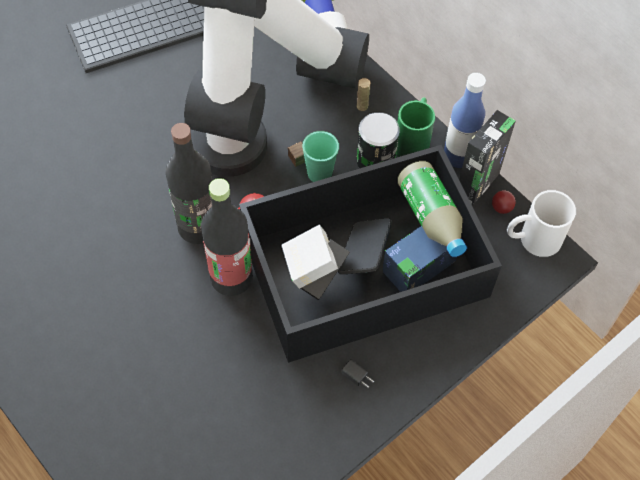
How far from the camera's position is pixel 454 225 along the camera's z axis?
169.7cm

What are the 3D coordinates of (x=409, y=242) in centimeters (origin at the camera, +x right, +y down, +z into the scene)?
(15.6, 0.4, 175.2)

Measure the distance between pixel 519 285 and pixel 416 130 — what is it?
336mm

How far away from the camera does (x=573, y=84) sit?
2059 millimetres

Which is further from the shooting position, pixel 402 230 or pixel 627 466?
pixel 627 466

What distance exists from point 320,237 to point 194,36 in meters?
0.609

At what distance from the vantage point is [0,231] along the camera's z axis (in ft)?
6.052

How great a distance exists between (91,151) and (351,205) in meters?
0.513

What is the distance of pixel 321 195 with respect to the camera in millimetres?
1792

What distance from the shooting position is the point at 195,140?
1.907 metres

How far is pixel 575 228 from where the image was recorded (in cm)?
236.8

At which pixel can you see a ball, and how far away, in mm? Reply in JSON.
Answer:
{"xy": [503, 202], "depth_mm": 1844}

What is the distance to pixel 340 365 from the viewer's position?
1725 millimetres

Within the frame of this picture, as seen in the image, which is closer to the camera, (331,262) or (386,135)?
(331,262)

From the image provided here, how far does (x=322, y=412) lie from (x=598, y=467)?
3.333ft

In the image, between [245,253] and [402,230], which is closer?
[245,253]

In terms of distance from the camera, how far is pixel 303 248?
1704 millimetres

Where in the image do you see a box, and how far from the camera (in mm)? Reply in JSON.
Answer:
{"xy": [486, 155], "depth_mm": 1740}

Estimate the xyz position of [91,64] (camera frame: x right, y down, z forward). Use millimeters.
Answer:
(-458, -352, 2019)
